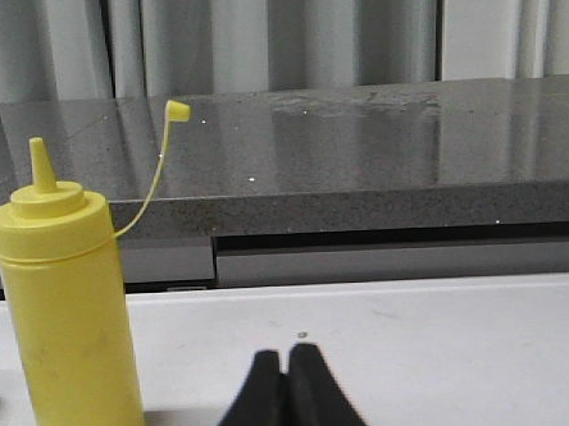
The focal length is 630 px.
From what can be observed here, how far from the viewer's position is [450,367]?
462mm

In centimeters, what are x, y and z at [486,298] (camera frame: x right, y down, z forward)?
(17.8, 7.6, 55.6)

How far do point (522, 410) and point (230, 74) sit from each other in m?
0.899

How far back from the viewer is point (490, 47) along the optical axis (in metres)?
1.120

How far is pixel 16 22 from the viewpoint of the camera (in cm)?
113.7

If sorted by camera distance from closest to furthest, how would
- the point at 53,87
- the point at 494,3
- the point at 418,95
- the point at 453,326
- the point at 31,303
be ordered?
the point at 31,303
the point at 453,326
the point at 418,95
the point at 494,3
the point at 53,87

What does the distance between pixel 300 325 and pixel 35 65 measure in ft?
2.875

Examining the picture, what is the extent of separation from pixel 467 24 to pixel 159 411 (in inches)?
36.19

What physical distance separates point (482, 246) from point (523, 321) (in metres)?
0.097

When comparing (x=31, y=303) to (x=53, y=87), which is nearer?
(x=31, y=303)

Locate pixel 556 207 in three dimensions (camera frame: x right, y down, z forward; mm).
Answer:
(243, -4, 566)

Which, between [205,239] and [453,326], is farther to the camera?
[205,239]

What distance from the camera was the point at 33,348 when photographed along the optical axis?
1.130 feet

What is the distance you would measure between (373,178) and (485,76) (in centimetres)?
64.2

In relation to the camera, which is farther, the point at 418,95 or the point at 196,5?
the point at 196,5

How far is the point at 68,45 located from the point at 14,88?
0.439ft

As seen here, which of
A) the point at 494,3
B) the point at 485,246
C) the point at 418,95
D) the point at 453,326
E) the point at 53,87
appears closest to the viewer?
the point at 453,326

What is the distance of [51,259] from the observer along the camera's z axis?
32.6 cm

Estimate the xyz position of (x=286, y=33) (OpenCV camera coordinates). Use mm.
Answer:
(4, -327, 1159)

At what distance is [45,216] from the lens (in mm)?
328

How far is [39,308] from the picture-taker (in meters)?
0.334

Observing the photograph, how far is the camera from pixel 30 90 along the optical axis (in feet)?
3.871

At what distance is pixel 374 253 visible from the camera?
0.601 metres
